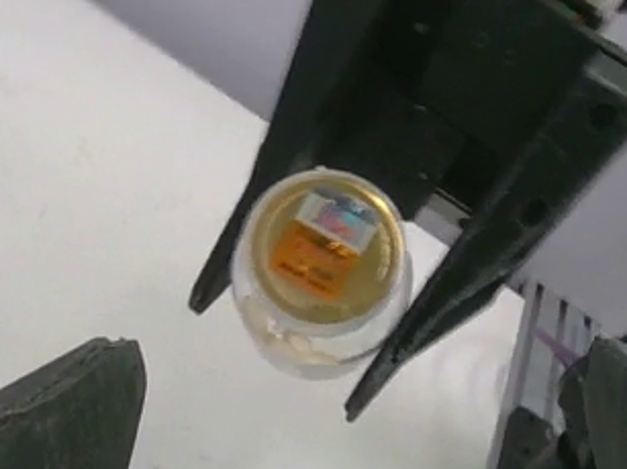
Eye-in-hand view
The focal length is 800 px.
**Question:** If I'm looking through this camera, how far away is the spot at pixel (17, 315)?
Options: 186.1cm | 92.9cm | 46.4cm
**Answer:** 46.4cm

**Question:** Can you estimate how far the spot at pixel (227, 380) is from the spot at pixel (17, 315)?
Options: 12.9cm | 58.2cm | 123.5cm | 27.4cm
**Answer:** 12.9cm

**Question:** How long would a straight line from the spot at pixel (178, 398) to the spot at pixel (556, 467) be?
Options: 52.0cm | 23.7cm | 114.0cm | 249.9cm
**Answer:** 23.7cm

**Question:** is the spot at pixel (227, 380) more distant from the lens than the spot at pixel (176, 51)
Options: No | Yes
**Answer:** No

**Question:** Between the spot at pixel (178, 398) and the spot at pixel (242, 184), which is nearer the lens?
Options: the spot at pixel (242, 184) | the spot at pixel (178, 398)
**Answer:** the spot at pixel (178, 398)

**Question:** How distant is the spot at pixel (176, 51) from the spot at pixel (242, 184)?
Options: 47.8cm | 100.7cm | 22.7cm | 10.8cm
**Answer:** 22.7cm

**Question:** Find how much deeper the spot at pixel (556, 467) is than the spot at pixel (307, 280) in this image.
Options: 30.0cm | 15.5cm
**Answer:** 30.0cm

